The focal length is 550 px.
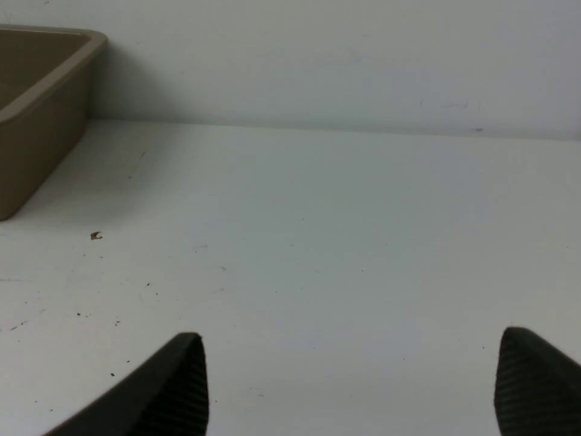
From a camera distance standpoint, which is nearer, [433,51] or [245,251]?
[245,251]

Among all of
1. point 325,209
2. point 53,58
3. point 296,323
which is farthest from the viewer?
point 53,58

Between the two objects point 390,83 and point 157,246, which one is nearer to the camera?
point 157,246

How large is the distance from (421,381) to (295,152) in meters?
0.29

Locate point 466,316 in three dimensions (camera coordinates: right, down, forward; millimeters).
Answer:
(115, 65, 352)

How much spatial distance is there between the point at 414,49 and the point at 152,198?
0.29 meters

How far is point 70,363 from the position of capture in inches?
12.56

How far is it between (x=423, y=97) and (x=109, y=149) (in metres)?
0.32

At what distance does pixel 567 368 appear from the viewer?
0.09 m

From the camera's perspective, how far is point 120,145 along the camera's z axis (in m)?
0.54

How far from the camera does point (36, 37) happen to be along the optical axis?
0.53 meters

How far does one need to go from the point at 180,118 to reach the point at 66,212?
0.19 meters

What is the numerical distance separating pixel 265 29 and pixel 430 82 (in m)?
0.17

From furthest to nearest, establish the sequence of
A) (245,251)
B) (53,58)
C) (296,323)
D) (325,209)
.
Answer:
1. (53,58)
2. (325,209)
3. (245,251)
4. (296,323)

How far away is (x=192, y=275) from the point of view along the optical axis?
0.38 m

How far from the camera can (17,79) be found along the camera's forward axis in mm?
549

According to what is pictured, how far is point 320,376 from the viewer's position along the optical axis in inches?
12.23

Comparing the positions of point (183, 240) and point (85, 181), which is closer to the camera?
point (183, 240)

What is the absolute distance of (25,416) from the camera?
28.9 cm

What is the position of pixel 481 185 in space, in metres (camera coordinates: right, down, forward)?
(0.176, -0.030, 0.496)

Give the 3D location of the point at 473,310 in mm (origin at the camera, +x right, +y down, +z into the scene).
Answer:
(122, 62, 357)

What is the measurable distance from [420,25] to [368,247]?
24.5 centimetres

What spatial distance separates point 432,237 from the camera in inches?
16.80
